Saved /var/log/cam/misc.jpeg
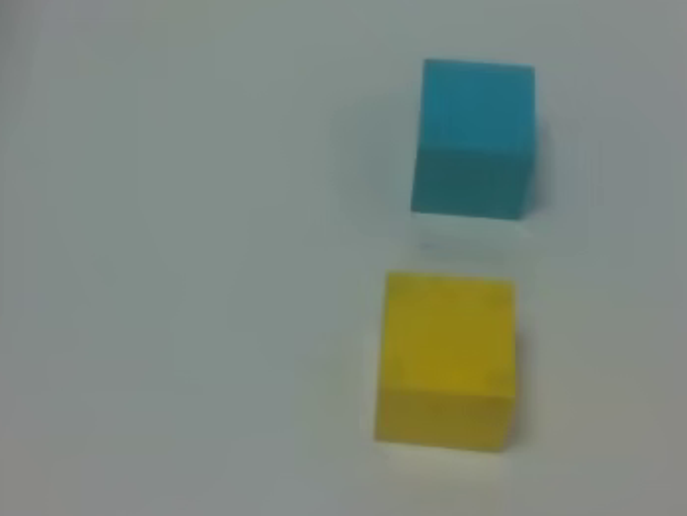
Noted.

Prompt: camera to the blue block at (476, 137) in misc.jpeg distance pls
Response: 0.421m.

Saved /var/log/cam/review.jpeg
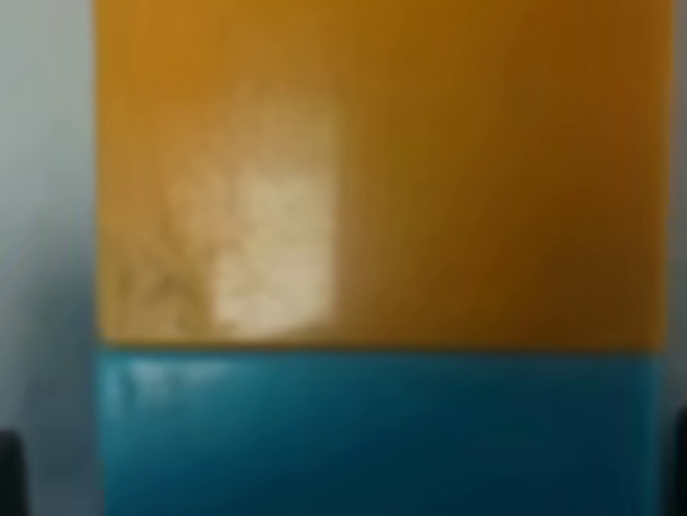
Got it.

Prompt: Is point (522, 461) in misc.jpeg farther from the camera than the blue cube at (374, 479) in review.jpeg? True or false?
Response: True.

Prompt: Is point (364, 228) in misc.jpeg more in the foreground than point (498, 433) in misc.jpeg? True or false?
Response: False.

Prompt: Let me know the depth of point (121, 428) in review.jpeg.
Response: 0.097m.

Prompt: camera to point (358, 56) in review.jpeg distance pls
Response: 0.091m.

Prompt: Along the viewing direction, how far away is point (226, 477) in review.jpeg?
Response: 0.097m.

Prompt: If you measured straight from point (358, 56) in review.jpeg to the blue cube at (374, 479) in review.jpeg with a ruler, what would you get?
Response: 0.033m.

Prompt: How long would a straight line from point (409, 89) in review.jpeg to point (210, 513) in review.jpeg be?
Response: 0.037m.

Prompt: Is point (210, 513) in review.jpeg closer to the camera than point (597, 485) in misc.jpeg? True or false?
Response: True.

